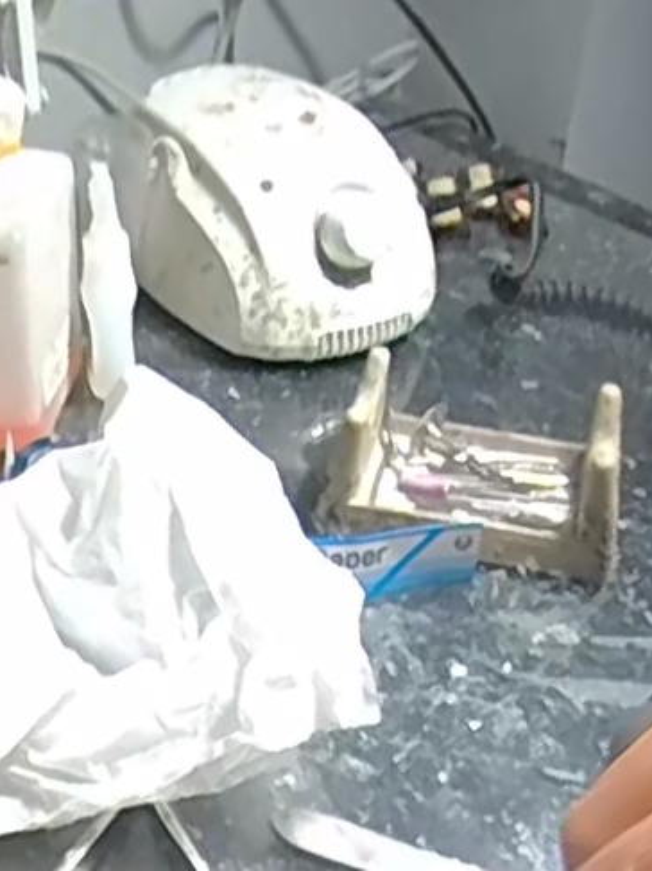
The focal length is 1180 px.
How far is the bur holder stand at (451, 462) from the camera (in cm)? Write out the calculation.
Endpoints: (340, 431), (621, 488)
Real size ≈ 9.9 cm
Size in pixels = √((621 − 340)² + (488 − 431)²) = 287 px
Depth = focal length × real size ÷ size in pixels = 1180 × 9.9 ÷ 287 = 40.7 cm
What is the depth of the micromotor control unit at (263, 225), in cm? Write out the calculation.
Endpoints: (120, 213), (424, 213)
Real size ≈ 13.1 cm
Size in pixels = 424 − 120 = 304 px
Depth = focal length × real size ÷ size in pixels = 1180 × 13.1 ÷ 304 = 50.8 cm
